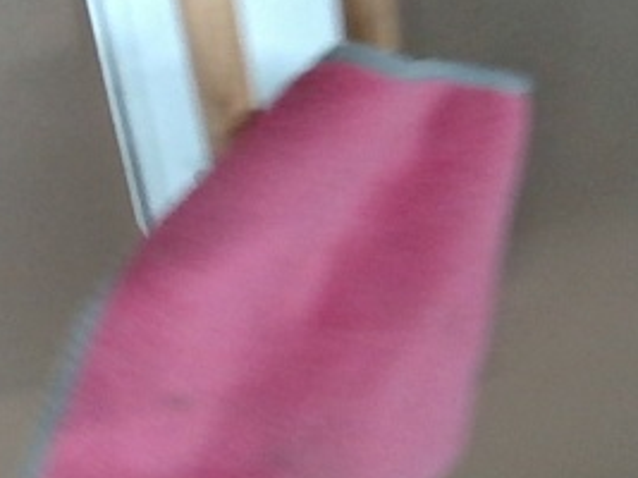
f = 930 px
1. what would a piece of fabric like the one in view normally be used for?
Fabric like that is typically used for wiping, drying or covering things.
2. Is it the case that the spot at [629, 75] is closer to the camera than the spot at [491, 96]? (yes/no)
no
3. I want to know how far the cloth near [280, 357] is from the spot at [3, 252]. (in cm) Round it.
approx. 18 cm
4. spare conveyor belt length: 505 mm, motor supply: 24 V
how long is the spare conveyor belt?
The spare conveyor belt is 505 mm long.
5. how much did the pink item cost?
Can't tell from the photo.
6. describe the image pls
A blurry shot of a pink cloth with grey edging, partly over a white and light-brown striped object on a plain brownish surface.
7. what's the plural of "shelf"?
Shelves
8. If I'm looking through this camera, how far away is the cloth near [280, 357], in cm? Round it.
approx. 24 cm
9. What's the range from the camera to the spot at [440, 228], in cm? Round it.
approx. 24 cm
